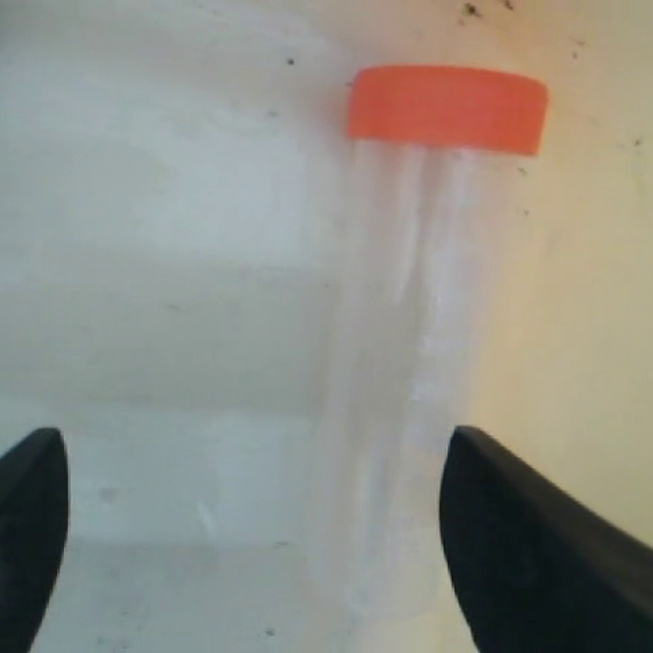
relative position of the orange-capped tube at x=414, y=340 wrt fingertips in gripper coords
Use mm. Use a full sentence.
The TCP reaches the orange-capped tube at x=414, y=340 after a tool-frame translation of 35 mm to the right, 12 mm up and 33 mm forward.

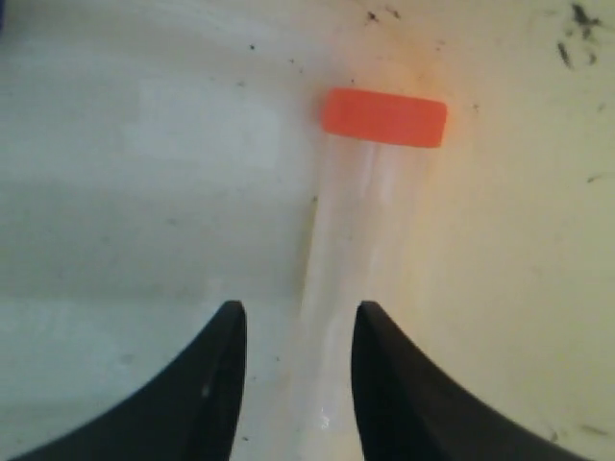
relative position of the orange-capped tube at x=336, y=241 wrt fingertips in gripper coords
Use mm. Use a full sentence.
The TCP reaches the orange-capped tube at x=336, y=241 after a tool-frame translation of 11 mm to the right, 9 mm up and 39 mm forward.

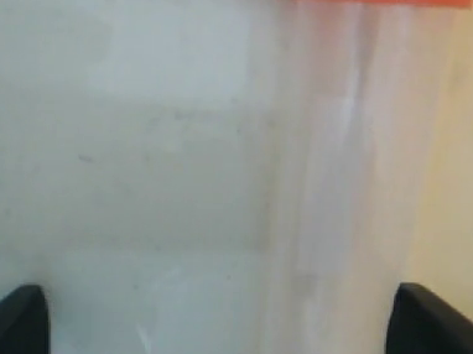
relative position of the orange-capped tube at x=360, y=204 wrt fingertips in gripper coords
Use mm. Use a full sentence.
The TCP reaches the orange-capped tube at x=360, y=204 after a tool-frame translation of 32 mm to the right, 17 mm up and 22 mm forward.

